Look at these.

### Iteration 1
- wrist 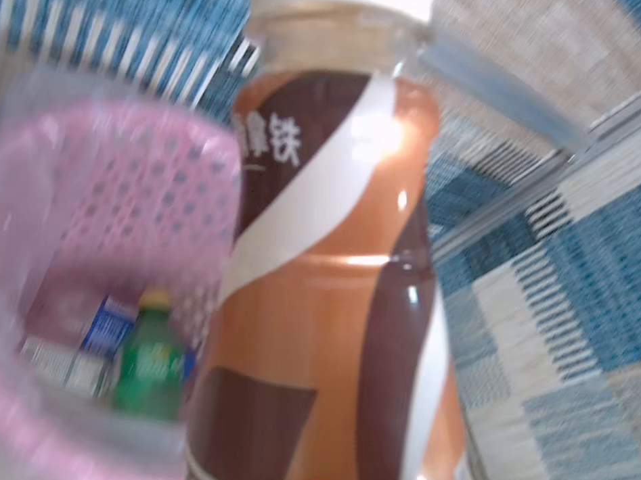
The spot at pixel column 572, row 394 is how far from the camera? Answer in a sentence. It's roughly 68.6cm from the lens.
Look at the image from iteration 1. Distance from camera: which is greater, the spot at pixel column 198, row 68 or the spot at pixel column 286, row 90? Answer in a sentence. The spot at pixel column 198, row 68 is more distant.
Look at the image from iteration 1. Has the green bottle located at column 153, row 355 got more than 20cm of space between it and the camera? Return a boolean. True

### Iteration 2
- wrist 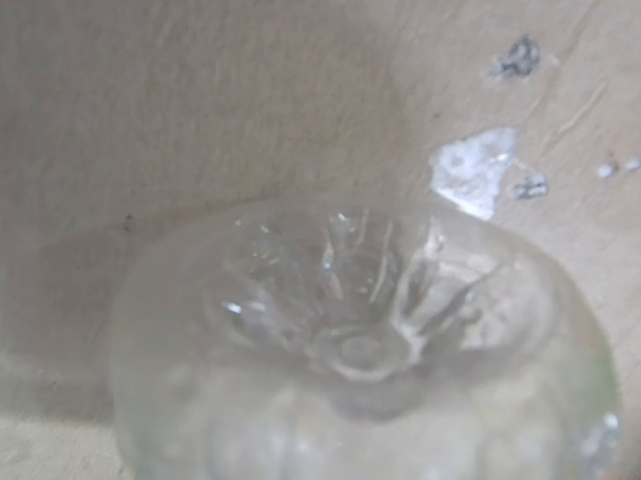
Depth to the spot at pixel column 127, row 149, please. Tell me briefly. Depth: 8.1cm.
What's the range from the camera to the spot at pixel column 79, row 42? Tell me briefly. About 7.4cm from the camera.

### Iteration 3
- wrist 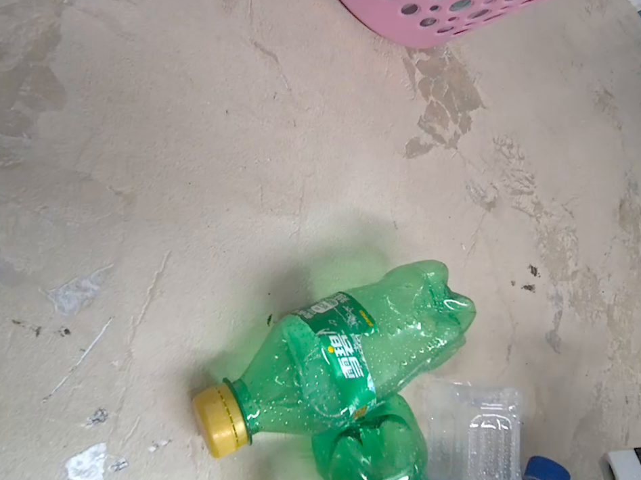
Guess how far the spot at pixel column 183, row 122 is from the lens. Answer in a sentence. The depth is 23.7cm.
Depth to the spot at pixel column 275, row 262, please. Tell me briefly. Roughly 26.1cm.
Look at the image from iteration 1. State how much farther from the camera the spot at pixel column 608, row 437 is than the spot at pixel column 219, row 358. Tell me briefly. Estimated 56.1cm.

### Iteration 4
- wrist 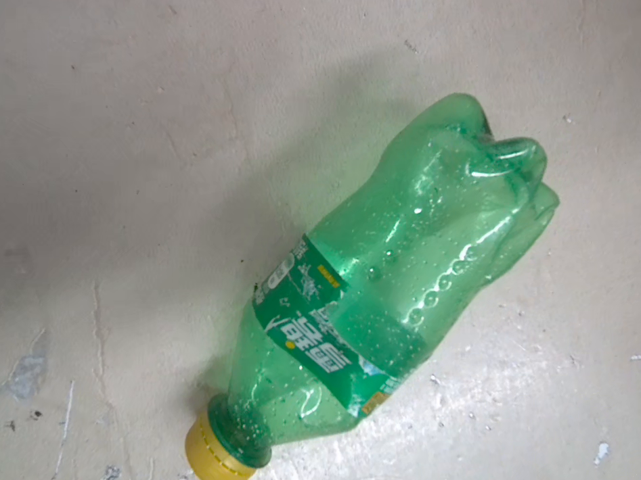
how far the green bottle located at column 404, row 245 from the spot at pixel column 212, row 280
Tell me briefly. Straight line: 8.8cm.

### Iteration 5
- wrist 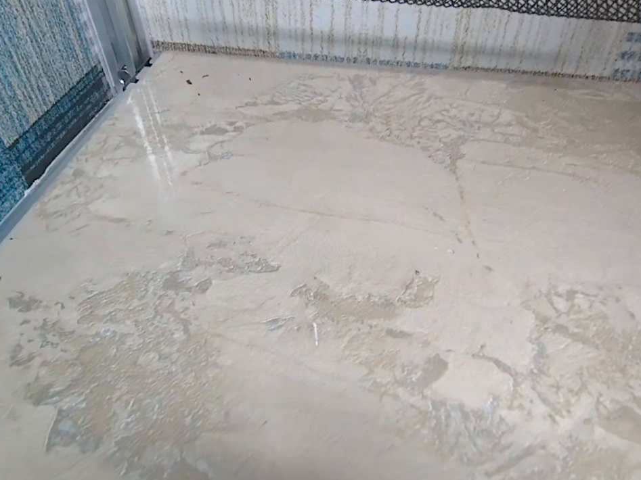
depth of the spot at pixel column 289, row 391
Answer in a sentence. Its depth is about 19.1cm.
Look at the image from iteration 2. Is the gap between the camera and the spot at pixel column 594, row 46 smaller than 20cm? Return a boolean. True
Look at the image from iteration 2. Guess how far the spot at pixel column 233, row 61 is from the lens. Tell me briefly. About 7.7cm.
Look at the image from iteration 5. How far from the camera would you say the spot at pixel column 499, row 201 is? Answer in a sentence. It's 27.4cm away.
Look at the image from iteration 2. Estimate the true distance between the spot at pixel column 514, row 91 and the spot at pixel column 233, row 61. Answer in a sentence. My estimate is 4.9cm.
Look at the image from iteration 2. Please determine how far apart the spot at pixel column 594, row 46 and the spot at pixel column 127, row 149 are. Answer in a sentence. The distance is about 8.3cm.
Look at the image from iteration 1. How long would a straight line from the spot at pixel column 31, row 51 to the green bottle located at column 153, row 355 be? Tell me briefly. Estimated: 26.2cm.
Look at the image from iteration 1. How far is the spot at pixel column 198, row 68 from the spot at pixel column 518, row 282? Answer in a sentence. My estimate is 60.9cm.
